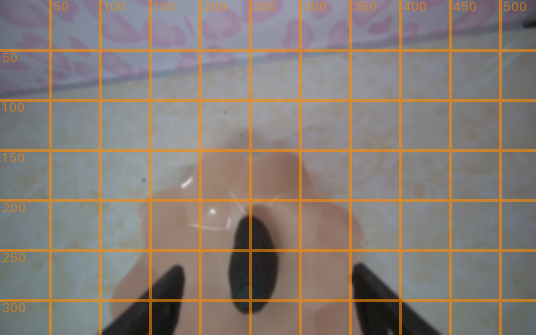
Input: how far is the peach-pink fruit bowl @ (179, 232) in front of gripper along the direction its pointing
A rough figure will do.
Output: Approx. 5 inches.
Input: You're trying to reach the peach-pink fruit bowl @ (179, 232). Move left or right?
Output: Left for the peach-pink fruit bowl @ (179, 232).
